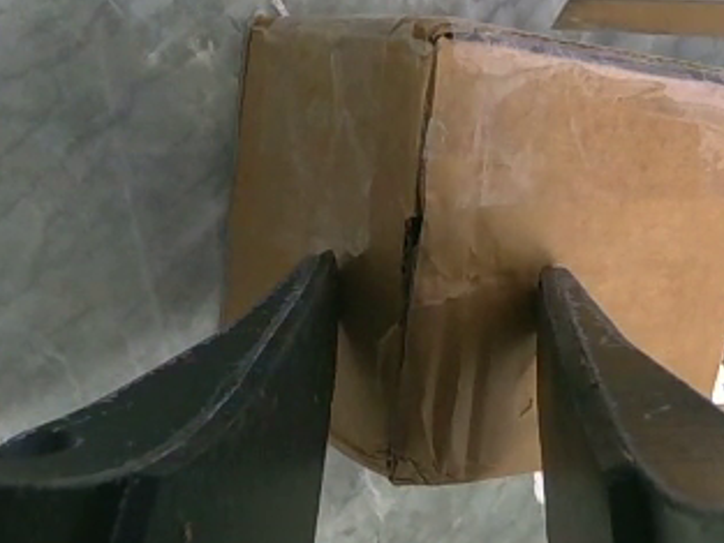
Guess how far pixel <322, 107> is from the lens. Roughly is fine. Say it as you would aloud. sixteen centimetres
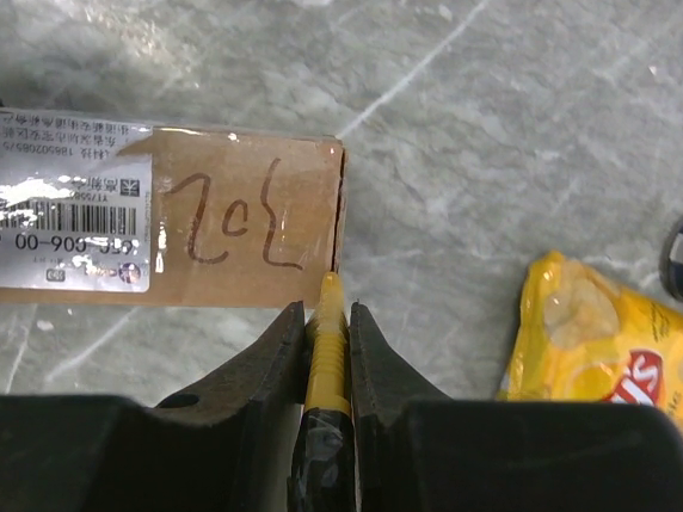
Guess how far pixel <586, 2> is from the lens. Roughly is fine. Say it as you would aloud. twenty-seven centimetres
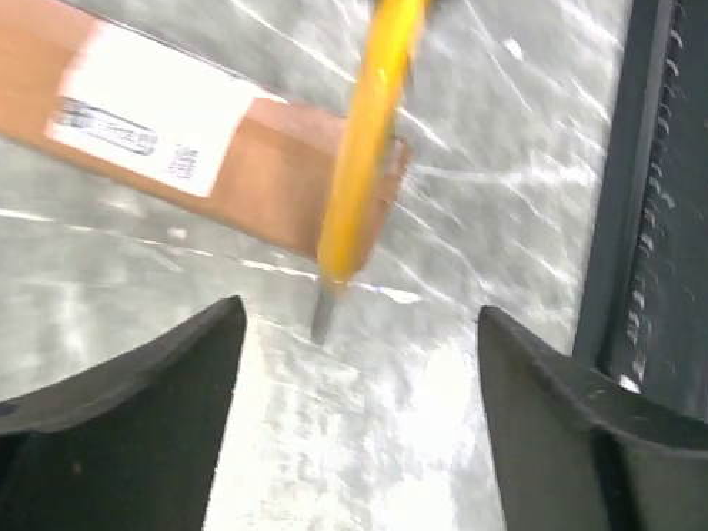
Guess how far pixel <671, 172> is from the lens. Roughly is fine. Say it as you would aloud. thirty-six centimetres
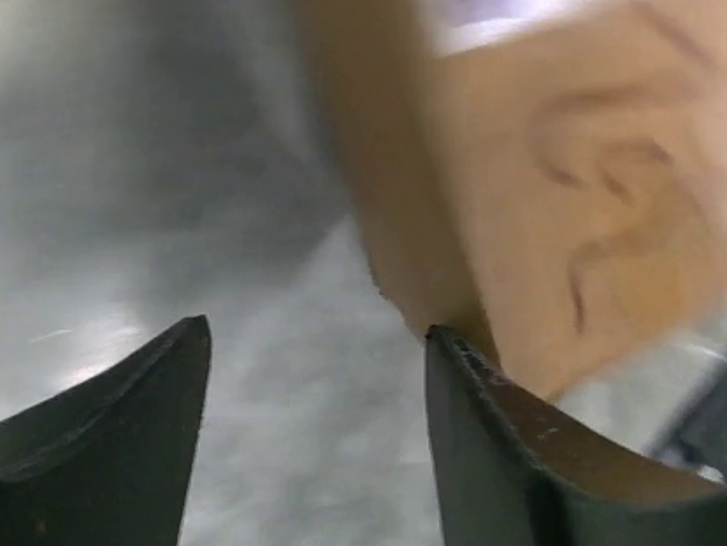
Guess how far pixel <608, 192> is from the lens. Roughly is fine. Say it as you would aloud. thirteen centimetres
